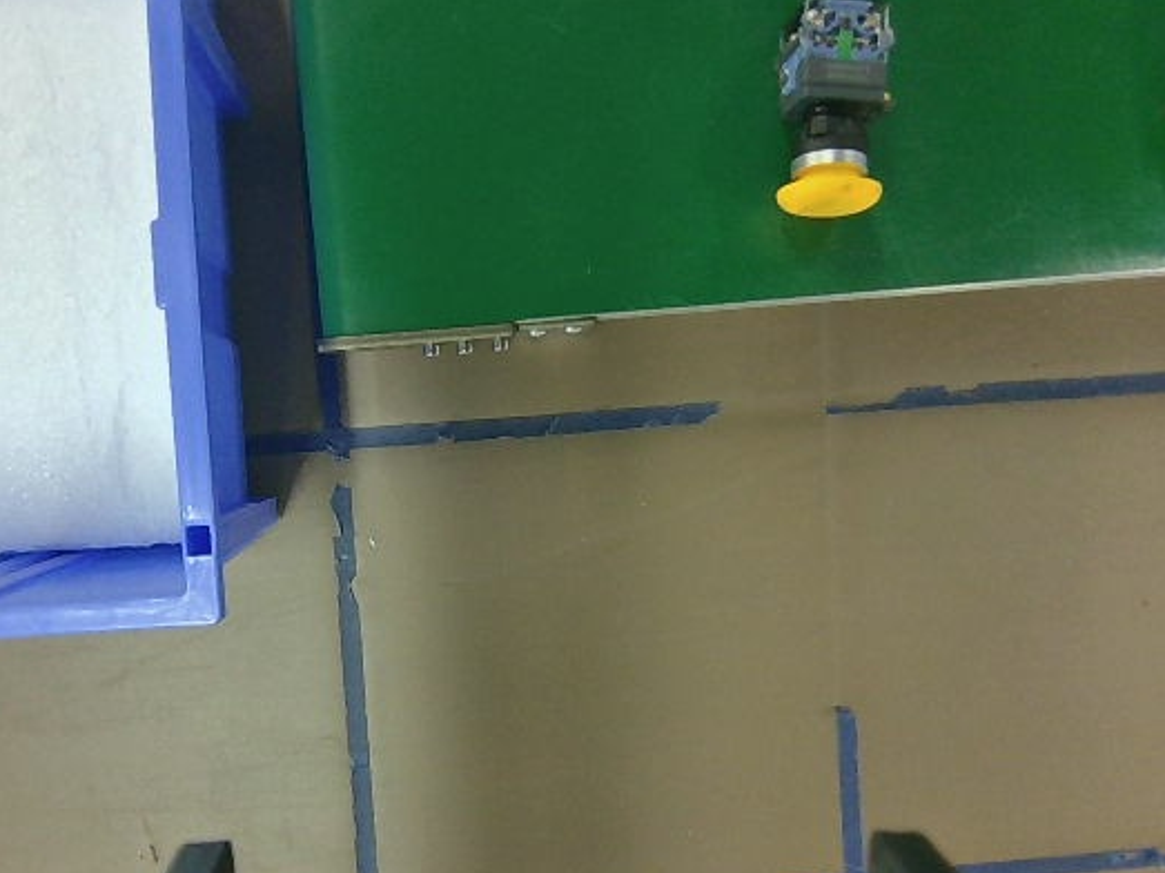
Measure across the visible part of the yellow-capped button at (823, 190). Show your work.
Physical size ≈ 4.0 cm
Edge pixels: (778, 190), (880, 190)
Apparent size = 880 - 778 = 102 px
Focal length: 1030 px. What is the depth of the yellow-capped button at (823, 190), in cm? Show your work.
Distance from the camera = focal length × physical size / apparent size = 1030 × 4.0 / 102 = 40.4 cm
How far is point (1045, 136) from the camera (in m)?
0.428
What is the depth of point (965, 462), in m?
0.502
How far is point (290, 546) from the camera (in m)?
0.493
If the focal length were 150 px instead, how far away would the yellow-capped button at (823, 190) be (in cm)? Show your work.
Distance from the camera = focal length × physical size / apparent size = 150 × 4.0 / 102 = 5.9 cm
